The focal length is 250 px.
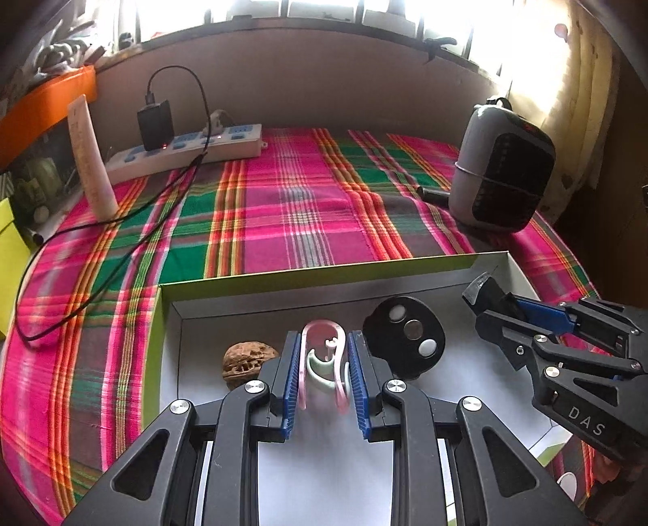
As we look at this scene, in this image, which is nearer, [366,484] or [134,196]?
[366,484]

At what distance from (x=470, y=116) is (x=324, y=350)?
65.1 centimetres

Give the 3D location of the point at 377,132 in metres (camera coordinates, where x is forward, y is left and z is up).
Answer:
(0.406, -0.100, 0.265)

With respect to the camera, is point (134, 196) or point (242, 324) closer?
point (242, 324)

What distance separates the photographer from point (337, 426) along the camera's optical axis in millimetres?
111

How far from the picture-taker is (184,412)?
0.061 metres

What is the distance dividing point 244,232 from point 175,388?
13.1 centimetres

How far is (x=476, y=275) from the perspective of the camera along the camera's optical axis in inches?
6.77

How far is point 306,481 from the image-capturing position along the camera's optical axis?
0.090 m

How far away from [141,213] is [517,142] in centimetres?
37.8

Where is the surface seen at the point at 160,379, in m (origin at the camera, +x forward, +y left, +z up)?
(0.094, 0.079, -0.051)

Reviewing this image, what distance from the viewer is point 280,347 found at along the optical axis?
13.6cm

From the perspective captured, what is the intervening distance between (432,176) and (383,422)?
332 mm

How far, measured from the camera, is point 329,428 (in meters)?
0.110

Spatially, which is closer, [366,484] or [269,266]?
[366,484]

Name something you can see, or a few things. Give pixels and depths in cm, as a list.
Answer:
- white tray (522, 279): 14.5 cm
- walnut (247, 362): 10.6 cm
- pink clip (322, 326): 12.5 cm

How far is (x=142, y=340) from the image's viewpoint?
127mm

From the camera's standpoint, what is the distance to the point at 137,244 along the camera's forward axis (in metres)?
0.174
